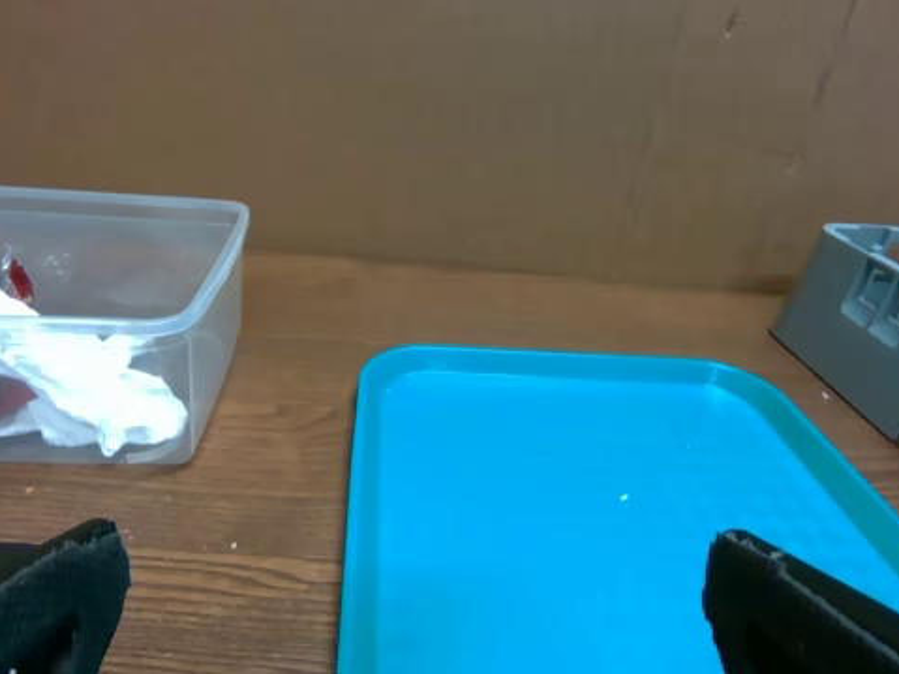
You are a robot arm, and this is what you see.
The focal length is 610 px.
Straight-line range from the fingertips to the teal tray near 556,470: 28 cm.
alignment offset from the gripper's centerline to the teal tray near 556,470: Right 8 cm, down 16 cm.
